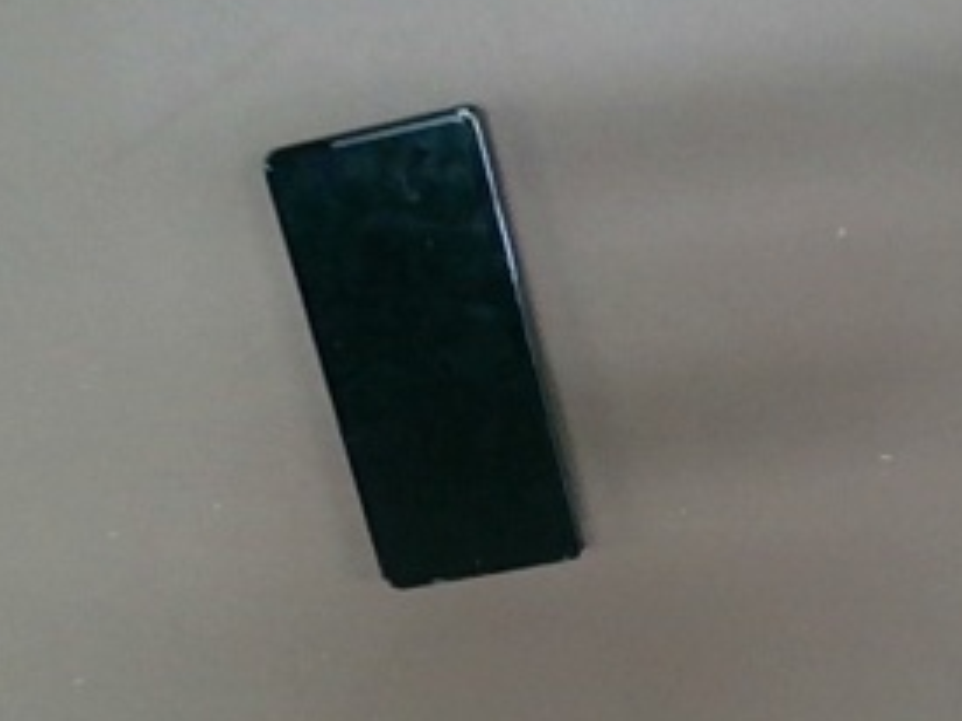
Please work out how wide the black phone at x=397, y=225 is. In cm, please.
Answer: 7.1 cm
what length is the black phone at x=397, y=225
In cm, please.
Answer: 15.5 cm
